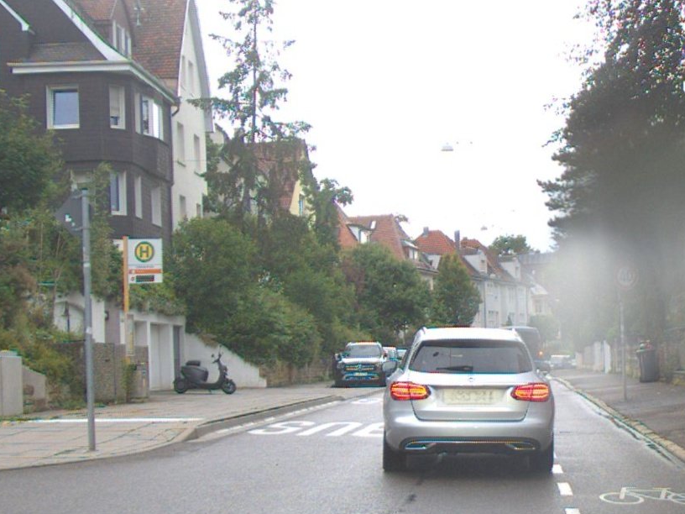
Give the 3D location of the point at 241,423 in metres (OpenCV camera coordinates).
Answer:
(-1.58, 2.52, 21.80)

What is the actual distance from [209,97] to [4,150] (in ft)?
120

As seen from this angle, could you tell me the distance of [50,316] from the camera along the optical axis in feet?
101

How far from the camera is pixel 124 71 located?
169 feet

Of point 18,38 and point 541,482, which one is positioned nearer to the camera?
point 541,482

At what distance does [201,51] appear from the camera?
63551 mm

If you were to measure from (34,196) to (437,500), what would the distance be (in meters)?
18.8

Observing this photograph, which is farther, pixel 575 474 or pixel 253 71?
pixel 253 71

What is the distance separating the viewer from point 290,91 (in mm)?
59904

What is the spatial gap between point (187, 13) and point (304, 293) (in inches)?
495

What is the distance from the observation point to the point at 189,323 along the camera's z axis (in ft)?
164

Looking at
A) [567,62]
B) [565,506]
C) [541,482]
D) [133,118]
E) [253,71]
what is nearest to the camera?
[565,506]

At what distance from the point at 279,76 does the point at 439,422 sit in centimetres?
4609

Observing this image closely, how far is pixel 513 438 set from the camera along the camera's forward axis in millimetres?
12829

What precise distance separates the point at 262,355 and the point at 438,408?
36.8 m

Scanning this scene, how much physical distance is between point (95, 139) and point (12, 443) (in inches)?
1369

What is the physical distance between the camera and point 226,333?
49725 millimetres

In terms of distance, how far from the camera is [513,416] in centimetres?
1284

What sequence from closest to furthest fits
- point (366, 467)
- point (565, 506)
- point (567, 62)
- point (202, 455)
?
point (565, 506)
point (366, 467)
point (202, 455)
point (567, 62)

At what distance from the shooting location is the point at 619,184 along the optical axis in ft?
76.7

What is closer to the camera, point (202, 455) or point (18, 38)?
point (202, 455)

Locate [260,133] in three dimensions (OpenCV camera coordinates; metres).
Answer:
(-3.33, -4.85, 57.46)

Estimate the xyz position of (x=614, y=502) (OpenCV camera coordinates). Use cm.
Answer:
(227, 196, 1115)
